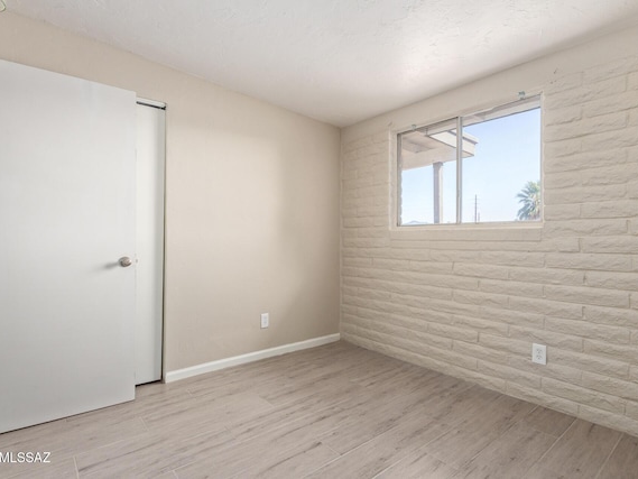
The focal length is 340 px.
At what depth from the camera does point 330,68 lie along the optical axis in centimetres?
250

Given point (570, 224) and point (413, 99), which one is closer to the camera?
point (570, 224)

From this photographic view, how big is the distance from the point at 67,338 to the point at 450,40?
9.68ft

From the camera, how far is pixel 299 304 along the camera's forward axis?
340 centimetres

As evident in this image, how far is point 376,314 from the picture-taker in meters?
3.36

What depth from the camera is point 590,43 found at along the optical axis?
210 cm

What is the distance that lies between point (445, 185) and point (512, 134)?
618mm

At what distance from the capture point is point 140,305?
2436 millimetres

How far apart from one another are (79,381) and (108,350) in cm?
22

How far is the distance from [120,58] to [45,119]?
2.27 ft

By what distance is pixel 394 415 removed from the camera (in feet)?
6.92

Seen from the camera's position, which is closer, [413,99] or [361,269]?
[413,99]

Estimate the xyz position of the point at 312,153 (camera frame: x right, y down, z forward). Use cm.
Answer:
(-7, -89, 350)

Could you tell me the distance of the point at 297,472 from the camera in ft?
5.14

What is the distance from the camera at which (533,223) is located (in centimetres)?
238

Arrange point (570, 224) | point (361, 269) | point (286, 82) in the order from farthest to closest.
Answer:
point (361, 269) → point (286, 82) → point (570, 224)

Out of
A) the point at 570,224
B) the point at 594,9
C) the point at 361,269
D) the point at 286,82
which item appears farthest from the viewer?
the point at 361,269

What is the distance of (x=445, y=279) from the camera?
2803mm

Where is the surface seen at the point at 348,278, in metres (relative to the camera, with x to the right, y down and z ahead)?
(0.31, 0.43, 3.68)

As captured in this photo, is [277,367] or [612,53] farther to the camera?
[277,367]

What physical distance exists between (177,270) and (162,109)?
1224 millimetres

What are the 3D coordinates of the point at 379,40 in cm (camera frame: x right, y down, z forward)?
(38, -125, 214)

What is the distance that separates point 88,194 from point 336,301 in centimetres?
252
